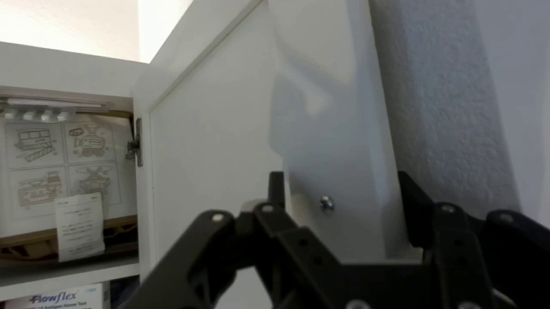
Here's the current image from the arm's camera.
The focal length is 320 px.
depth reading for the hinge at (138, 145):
0.430 m.
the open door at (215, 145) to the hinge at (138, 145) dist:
0.216 m.
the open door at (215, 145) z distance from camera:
0.264 m.
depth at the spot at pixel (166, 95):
0.352 m.
